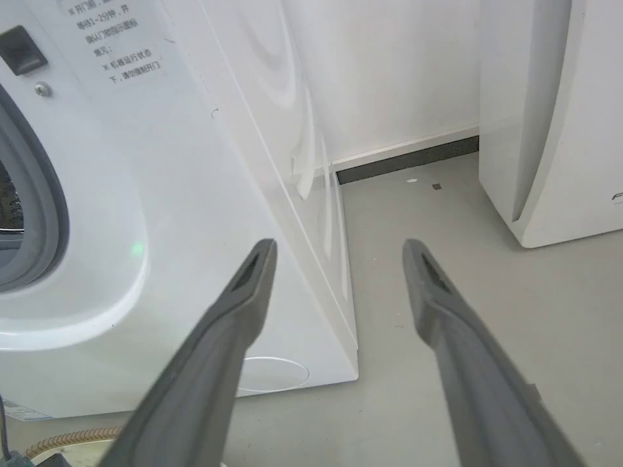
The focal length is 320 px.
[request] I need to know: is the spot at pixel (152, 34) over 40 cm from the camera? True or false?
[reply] false
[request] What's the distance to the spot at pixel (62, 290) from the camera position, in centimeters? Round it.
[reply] approximately 33 cm
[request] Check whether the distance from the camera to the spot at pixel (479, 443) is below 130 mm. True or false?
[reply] true
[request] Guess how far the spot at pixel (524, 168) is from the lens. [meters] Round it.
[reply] approximately 0.44 m
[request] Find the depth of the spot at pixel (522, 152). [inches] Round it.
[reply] approximately 17 in
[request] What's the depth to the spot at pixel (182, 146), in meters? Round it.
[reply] approximately 0.20 m
